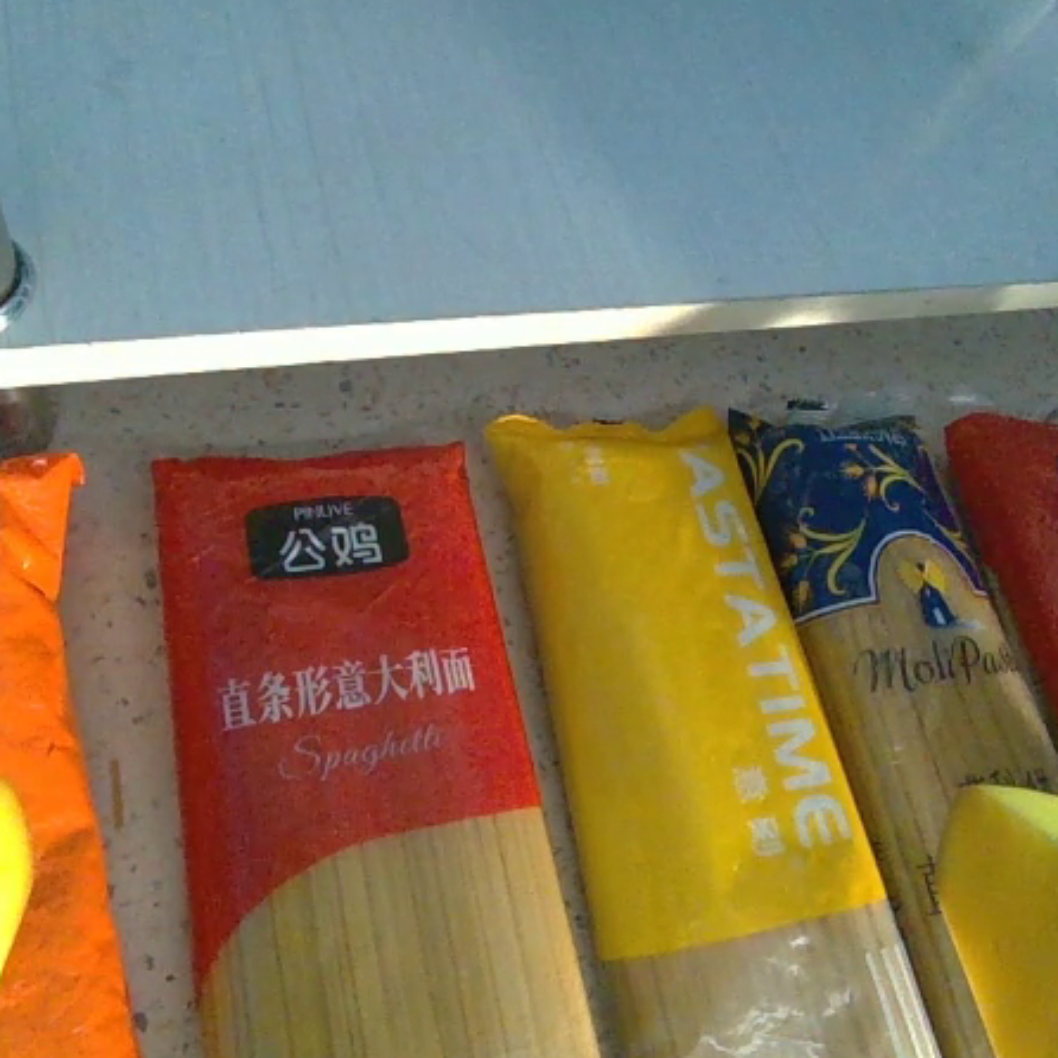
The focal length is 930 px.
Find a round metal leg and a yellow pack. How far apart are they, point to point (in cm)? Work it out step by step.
Round metal leg: at (10, 423), depth ≈ 23.2 cm
Yellow pack: at (717, 826), depth ≈ 22.8 cm
Offset across the image ≈ 20.4 cm
Depth offset = 23.2 - 22.8 = 0.4 cm
Distance = sqrt(offset across the image^2 + depth offset^2) = sqrt(20.4^2 + 0.4^2) = 20.4 cm
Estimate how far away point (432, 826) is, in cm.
21.2
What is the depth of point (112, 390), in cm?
27.0
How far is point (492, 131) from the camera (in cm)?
26.4
